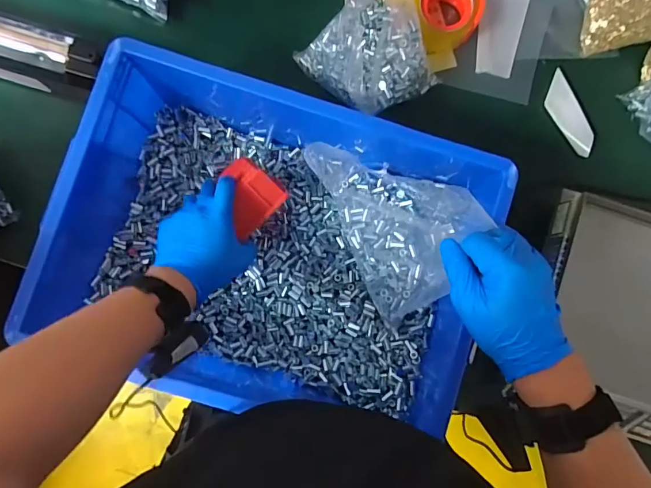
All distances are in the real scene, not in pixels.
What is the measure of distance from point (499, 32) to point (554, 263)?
14.44 inches

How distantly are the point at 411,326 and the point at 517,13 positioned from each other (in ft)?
1.67

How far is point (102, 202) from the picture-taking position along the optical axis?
538 millimetres

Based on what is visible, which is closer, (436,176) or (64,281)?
(64,281)

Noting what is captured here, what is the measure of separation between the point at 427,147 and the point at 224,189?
24.8cm

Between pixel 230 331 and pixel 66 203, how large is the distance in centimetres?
25.3

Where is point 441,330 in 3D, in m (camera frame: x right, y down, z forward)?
(0.144, 0.108, 0.539)

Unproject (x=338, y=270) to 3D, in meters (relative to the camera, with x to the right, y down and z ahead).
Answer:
(0.018, 0.037, 0.605)

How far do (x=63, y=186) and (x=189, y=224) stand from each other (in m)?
0.14

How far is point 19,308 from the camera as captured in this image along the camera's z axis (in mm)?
454

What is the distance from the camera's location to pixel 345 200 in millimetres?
560

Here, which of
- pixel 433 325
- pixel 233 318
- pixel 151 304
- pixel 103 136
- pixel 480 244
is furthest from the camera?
pixel 233 318

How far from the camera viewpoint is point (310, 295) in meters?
0.61

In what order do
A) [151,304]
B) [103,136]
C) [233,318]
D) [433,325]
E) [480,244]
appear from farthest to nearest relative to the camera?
[233,318] → [433,325] → [103,136] → [151,304] → [480,244]

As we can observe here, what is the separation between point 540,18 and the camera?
0.66 metres

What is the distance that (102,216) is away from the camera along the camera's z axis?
21.55 inches

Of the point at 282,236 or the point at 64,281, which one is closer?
the point at 64,281

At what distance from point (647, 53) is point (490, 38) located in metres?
0.24

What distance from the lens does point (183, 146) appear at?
0.60 metres

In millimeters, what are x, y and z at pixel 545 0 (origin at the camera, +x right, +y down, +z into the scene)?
(335, -370, 658)

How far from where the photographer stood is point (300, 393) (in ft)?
1.84

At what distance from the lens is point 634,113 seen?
2.196 feet

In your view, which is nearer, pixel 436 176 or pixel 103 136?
pixel 103 136
